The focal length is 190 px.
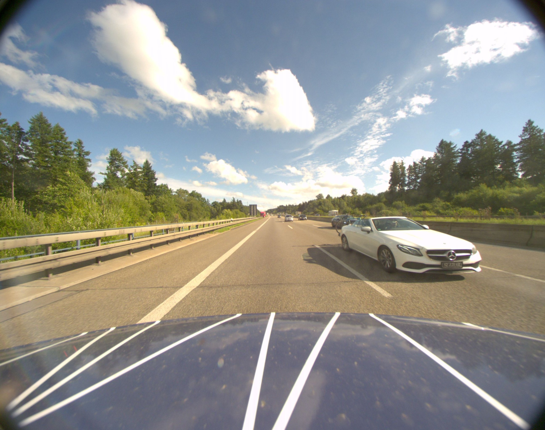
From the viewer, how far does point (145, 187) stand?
223ft

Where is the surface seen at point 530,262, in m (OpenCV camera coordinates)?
(8.16, 1.43, 6.07)

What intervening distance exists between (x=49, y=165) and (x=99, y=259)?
60.9 meters

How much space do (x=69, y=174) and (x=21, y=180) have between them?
19.8 metres

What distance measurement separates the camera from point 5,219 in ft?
42.0

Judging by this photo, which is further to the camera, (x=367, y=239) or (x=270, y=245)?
(x=270, y=245)

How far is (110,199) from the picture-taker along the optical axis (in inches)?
1008

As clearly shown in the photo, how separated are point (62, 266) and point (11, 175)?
65099 mm

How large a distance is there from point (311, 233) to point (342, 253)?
7.94m

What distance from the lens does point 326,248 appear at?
939 centimetres

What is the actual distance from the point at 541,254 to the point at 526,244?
90cm

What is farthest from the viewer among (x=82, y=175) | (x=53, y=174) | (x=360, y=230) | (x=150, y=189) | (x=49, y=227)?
(x=150, y=189)

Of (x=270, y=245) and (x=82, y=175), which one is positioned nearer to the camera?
(x=270, y=245)

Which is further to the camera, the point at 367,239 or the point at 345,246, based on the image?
the point at 345,246

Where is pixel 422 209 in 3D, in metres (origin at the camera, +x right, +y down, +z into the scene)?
(54.30, -2.62, 69.77)

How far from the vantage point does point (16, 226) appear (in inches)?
528

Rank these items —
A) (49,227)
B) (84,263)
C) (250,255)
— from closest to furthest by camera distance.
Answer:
(84,263) < (250,255) < (49,227)

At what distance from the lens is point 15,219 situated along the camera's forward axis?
13429mm

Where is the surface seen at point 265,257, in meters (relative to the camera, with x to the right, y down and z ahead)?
(-0.30, 1.57, 7.41)

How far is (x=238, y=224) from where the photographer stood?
1226 inches

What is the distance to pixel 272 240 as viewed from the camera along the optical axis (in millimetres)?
12548

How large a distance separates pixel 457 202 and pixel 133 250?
92.1m

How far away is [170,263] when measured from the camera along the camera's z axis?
7043 millimetres
